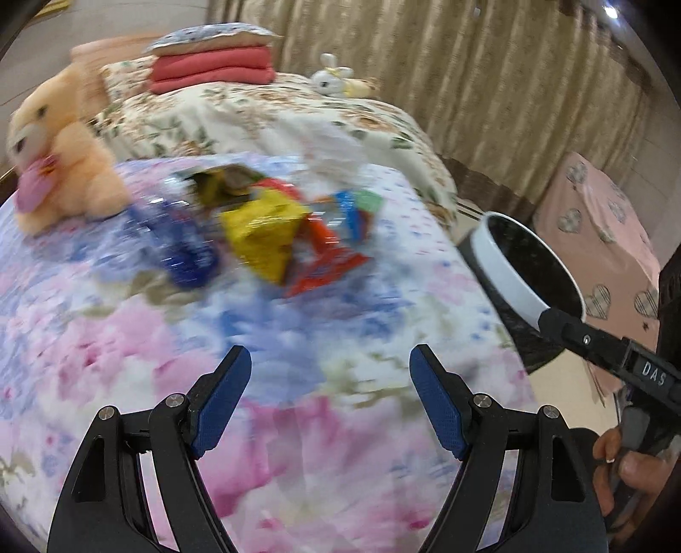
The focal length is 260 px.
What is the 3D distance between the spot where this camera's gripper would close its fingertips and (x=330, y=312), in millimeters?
63

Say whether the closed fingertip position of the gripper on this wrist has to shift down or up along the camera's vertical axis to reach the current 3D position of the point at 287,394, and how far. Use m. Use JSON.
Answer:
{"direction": "down", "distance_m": 0.032}

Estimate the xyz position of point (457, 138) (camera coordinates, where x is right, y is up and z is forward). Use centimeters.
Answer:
(88.7, 96.9, 144.9)

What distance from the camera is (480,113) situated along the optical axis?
1.28 m

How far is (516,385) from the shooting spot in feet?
0.55

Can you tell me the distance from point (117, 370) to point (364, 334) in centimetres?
17.5

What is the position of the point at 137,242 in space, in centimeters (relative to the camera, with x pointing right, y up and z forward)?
(-18.3, 3.6, 20.2)

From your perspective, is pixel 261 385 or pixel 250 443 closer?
pixel 250 443

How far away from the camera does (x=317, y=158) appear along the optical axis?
0.614 feet

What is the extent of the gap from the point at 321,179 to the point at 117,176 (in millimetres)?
243

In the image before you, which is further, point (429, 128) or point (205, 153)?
point (429, 128)

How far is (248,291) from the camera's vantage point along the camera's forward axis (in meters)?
0.19

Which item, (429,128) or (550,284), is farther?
(429,128)

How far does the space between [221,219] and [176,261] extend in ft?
0.15

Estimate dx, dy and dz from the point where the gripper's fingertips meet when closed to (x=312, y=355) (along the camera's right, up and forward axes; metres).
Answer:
(-0.010, -0.014, 0.034)

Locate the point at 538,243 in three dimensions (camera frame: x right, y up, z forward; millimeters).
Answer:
(337, 58, 318)

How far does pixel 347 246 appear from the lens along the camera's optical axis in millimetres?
172

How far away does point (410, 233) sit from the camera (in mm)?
291

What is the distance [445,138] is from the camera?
1.47 meters

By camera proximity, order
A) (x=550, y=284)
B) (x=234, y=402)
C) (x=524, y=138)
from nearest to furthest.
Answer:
(x=234, y=402)
(x=550, y=284)
(x=524, y=138)

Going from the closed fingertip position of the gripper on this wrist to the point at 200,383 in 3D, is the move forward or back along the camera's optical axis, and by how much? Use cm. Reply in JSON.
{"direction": "back", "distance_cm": 4.9}

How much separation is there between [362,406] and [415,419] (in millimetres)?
38

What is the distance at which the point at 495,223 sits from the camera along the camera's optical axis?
32.2 cm

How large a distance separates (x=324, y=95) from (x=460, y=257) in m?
0.95

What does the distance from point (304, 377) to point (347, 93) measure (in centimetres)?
112.8

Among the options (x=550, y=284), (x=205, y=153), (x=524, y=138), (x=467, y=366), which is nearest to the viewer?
(x=467, y=366)

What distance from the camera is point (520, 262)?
0.35 metres
